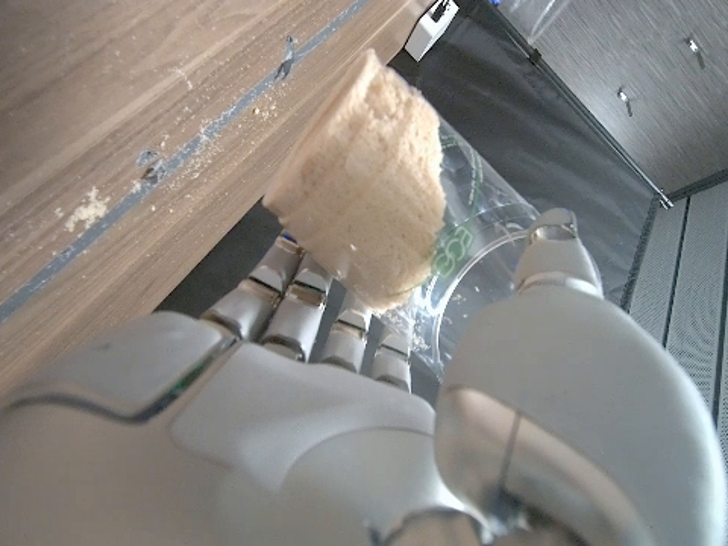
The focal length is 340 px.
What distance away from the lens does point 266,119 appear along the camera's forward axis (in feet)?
1.318

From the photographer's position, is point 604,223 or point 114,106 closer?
point 114,106

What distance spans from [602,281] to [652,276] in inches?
50.34

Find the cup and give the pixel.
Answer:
(472, 228)

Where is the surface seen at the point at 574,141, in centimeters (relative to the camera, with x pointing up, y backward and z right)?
(35.0, -95.9, 61.0)

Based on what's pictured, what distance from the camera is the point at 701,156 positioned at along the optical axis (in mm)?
1755

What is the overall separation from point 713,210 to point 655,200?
3.734 feet

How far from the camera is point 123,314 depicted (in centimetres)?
41.3

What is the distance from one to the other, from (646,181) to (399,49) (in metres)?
0.875

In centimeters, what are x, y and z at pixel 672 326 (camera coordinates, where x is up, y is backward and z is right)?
(-23.0, -148.3, 142.9)

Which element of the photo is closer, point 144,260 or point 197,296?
point 144,260

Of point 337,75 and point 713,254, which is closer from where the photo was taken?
point 337,75

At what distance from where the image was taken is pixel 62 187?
21.0 cm

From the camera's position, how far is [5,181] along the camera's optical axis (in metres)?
0.176

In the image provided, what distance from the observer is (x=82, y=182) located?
0.221 meters

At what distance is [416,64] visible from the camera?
32.20 inches

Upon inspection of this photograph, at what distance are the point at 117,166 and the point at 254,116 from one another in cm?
16.4

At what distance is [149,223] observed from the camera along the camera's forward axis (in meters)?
0.326
